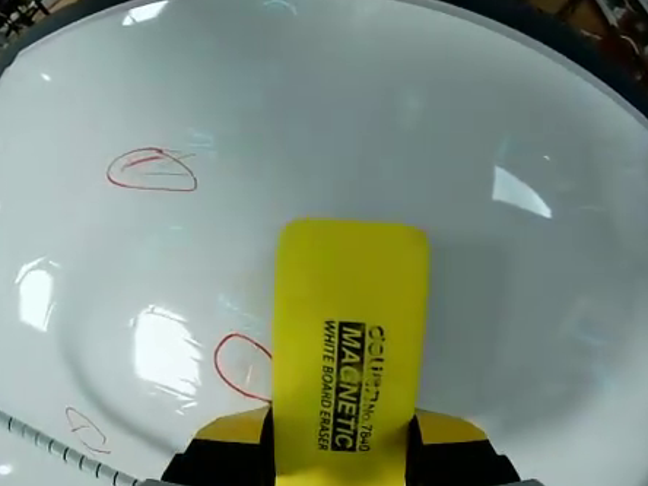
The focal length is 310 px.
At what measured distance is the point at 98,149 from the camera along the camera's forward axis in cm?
14.0

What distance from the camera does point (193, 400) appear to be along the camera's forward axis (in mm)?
116

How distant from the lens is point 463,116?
0.132 m

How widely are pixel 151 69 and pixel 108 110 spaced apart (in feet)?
0.117

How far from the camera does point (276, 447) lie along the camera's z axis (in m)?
0.080

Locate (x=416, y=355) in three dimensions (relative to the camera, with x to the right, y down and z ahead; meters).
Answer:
(0.027, 0.033, 0.083)

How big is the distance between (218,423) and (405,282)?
0.072 metres

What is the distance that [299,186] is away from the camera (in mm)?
129

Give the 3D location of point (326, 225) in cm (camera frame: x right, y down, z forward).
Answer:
(0.1, -0.5, 9.2)

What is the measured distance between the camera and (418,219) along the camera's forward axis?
125 mm

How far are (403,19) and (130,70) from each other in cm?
17.2

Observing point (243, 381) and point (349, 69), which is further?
point (349, 69)

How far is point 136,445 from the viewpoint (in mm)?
112

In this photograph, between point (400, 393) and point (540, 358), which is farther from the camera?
point (540, 358)

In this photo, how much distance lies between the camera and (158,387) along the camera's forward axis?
11.7 cm

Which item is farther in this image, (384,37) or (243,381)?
(384,37)
